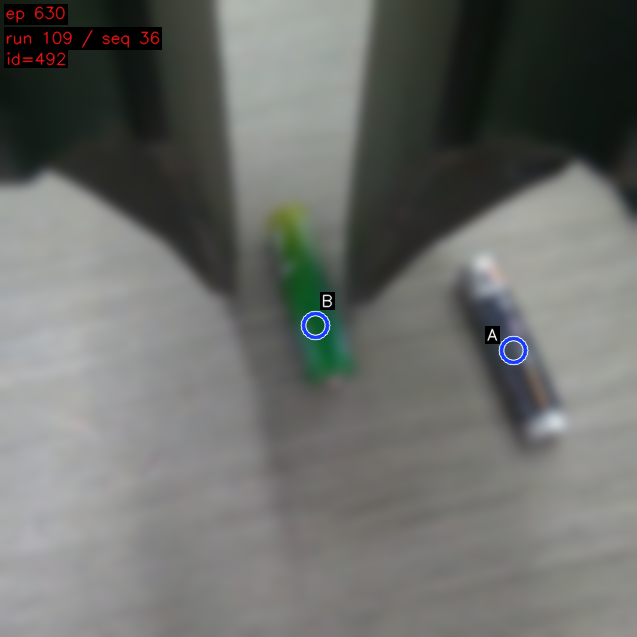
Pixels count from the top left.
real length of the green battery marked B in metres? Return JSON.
{"answer_m": 0.043}
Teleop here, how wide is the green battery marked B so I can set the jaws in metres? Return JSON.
{"answer_m": 0.011}
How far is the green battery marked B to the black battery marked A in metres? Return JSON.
{"answer_m": 0.043}
